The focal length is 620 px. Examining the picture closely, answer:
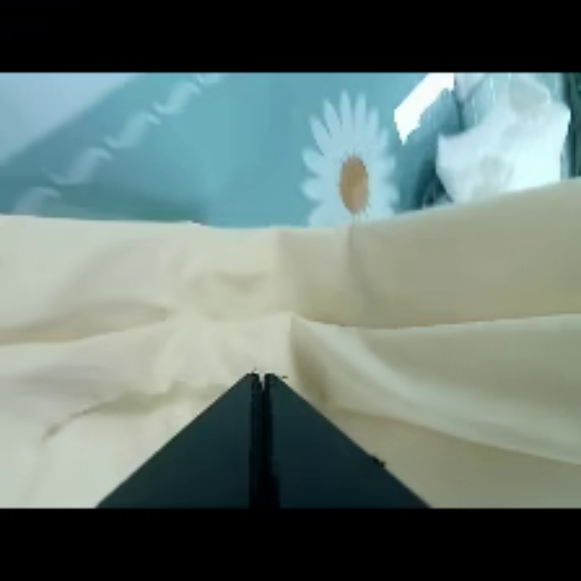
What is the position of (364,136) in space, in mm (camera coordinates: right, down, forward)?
(68, -120, 456)

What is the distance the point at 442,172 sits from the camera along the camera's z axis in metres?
0.544

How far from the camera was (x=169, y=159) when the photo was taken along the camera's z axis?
1.057 ft

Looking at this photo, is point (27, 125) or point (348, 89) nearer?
point (27, 125)

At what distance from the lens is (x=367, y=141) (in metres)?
0.460

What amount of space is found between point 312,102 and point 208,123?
0.096m

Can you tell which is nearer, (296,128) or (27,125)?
(27,125)

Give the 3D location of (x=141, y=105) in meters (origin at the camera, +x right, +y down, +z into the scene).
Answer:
(-0.063, -0.096, 0.304)

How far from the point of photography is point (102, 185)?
294mm

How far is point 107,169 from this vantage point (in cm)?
29.5

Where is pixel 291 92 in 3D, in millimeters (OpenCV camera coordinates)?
(13, -130, 389)

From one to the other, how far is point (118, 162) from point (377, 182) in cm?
23.8

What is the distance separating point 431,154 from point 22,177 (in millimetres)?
376

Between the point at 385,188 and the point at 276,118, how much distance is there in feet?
0.455

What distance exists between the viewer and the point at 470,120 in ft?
1.929

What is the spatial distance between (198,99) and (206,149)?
0.026 metres

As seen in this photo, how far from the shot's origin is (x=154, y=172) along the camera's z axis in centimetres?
31.6

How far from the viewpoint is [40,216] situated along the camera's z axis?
272 mm

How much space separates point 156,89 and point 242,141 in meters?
0.067

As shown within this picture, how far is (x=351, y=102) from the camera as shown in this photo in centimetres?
44.0

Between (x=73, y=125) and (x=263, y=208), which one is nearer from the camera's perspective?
(x=73, y=125)
